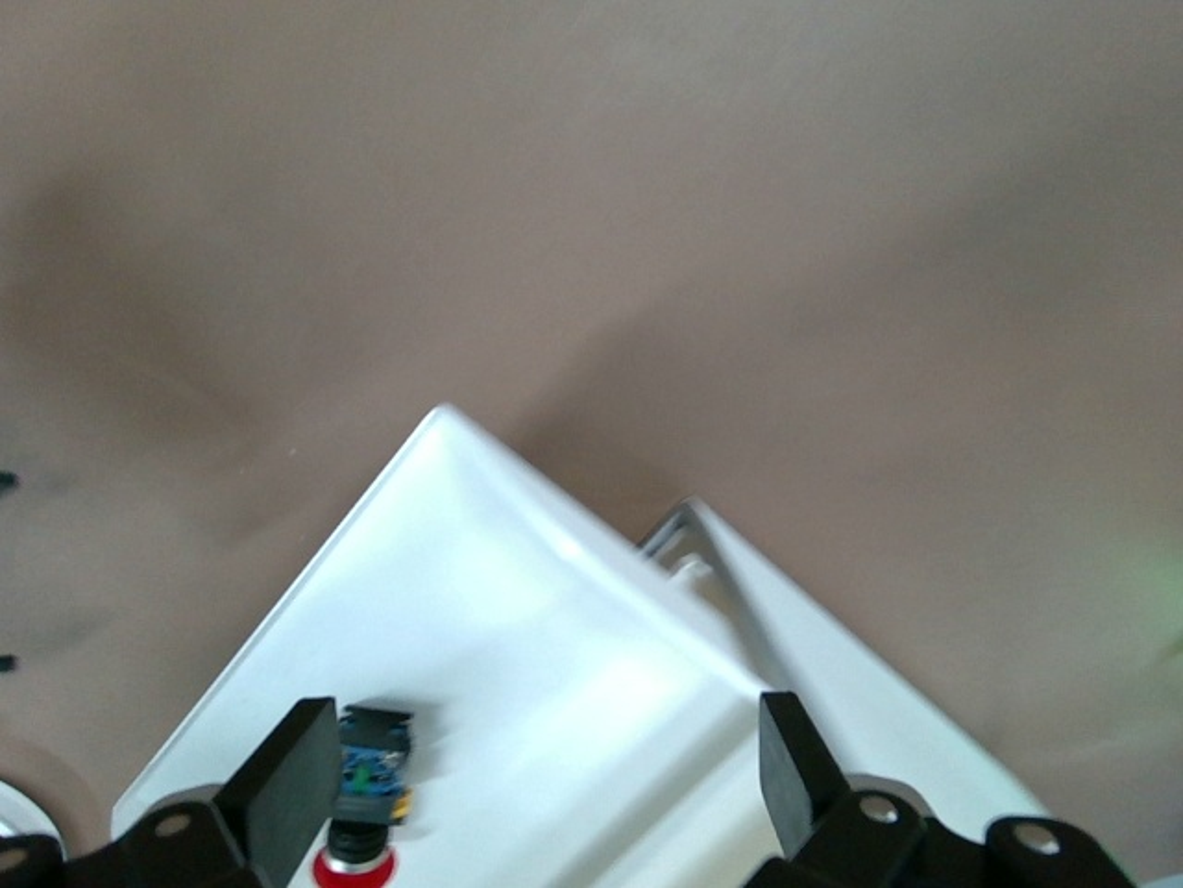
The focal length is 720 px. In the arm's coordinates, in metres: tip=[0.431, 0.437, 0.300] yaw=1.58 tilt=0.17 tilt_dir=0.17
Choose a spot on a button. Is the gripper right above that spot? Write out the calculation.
Button: at (361, 809)
Going straight down, the gripper lands at: (560, 404)
Gap right in the image ≈ -0.092 m
Gap up in the image ≈ -0.147 m
Image right, in the arm's axes = (cos(yaw), sin(yaw)) = (cos(1.58), sin(1.58)) = (-0.009, 1.000)
Image up, in the arm's axes = (-sin(yaw), cos(yaw)) = (-1.000, -0.009)
Move = gap right × image right + gap up × image up = -0.092 × (-0.009, 1.000) + (-0.147) × (-1.000, -0.009) = (0.148, -0.091) m
New position = tip + move = (0.431, 0.437) + (0.148, -0.091) = (0.579, 0.346) m
Distance to move = √(0.148² + (-0.091)²) = 0.174 m
Lined up (within 0.02 m)? 0.174 ≥ 0.02, so no
